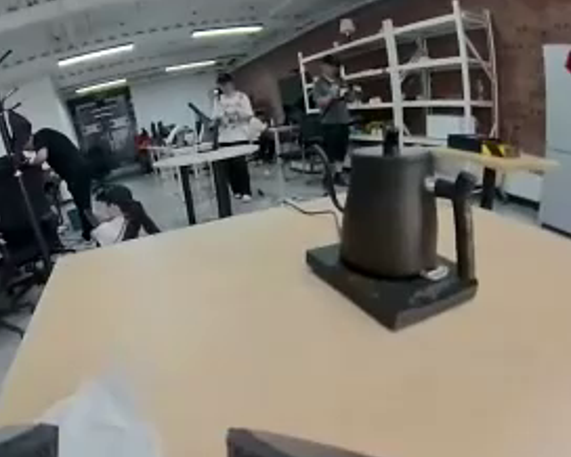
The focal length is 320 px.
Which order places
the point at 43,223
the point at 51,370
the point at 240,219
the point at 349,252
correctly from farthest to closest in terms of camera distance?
the point at 43,223, the point at 240,219, the point at 349,252, the point at 51,370

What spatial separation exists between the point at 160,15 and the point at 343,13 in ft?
8.773

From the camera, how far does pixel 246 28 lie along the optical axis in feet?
15.880

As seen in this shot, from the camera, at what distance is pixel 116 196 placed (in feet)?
5.765

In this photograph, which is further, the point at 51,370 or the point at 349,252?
the point at 349,252

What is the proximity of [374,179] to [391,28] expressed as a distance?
4.149 metres

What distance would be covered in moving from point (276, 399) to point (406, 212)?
0.261 meters

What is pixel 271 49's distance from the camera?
18.812ft

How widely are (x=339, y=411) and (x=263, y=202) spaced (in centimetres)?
376.1

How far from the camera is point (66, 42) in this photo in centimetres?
359.1

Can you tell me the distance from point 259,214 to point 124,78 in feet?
17.135

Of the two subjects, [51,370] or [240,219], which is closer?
[51,370]

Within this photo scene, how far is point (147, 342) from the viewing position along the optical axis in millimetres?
345

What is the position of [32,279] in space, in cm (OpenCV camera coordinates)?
(-184.8, 36.0, 182.6)

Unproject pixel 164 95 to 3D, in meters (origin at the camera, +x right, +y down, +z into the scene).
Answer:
(-1.890, -2.359, 5.085)

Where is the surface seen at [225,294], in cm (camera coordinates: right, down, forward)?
(-8.4, 9.7, 46.3)

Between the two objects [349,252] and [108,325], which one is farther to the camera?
[349,252]

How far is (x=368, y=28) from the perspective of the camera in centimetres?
445.8

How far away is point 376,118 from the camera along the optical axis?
478.0cm

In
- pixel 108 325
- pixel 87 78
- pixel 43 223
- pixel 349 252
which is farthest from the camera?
pixel 87 78

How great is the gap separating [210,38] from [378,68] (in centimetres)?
288.3

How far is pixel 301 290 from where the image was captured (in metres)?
0.472

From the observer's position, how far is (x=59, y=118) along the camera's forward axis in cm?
416.9
